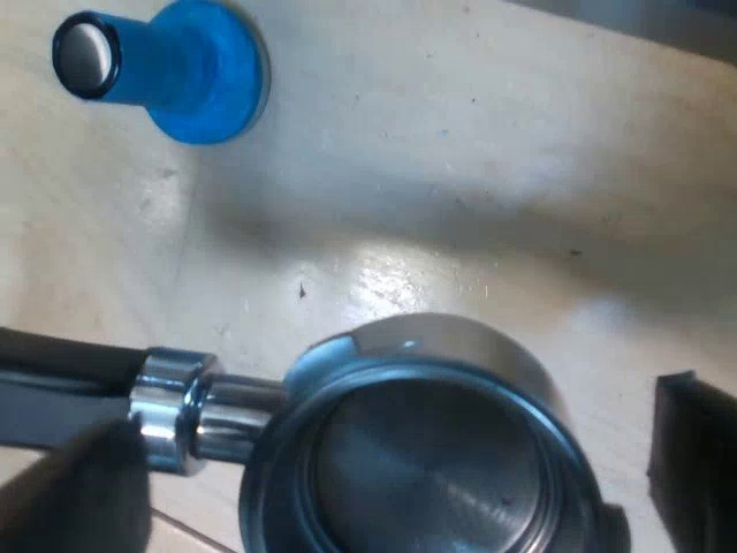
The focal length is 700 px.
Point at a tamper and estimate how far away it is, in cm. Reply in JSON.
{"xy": [173, 69], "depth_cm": 22.2}
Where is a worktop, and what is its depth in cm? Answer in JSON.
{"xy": [461, 150], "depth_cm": 24.1}
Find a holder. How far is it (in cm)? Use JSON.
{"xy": [415, 461], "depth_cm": 12.2}
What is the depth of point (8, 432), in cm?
14.7
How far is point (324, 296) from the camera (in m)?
0.268
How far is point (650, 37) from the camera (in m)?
0.215
